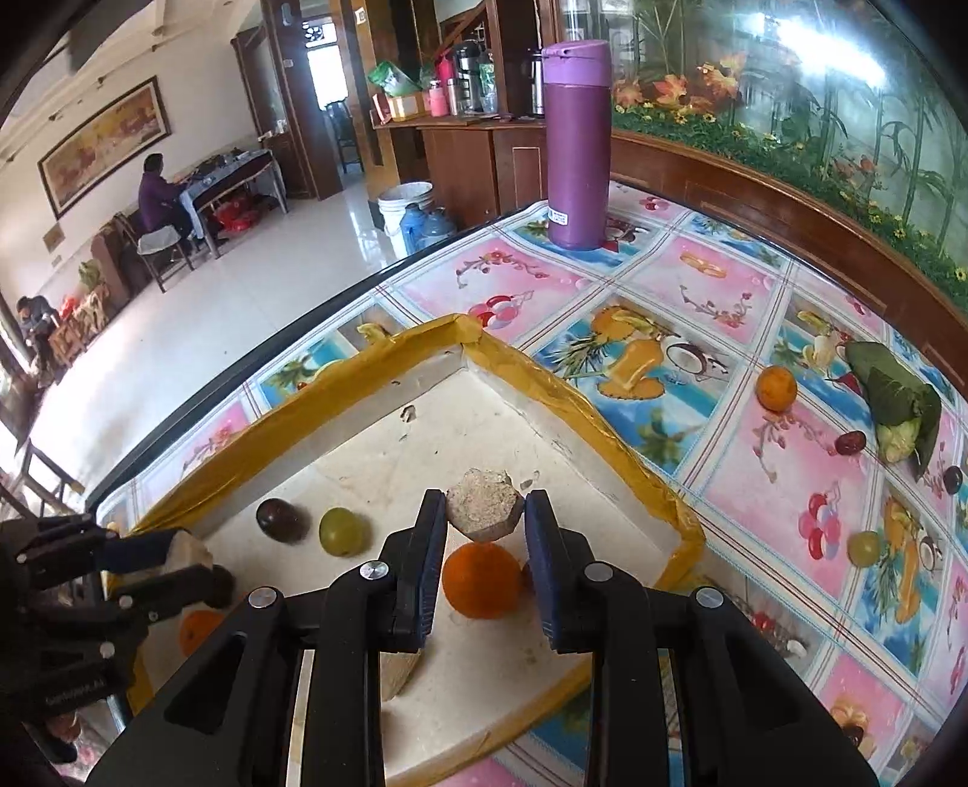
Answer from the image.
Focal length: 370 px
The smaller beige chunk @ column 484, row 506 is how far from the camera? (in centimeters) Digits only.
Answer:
11.3
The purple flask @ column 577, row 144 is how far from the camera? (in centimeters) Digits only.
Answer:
27.0
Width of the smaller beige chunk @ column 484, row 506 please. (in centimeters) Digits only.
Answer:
2.3
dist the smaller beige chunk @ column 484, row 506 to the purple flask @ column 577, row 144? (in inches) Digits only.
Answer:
12.7
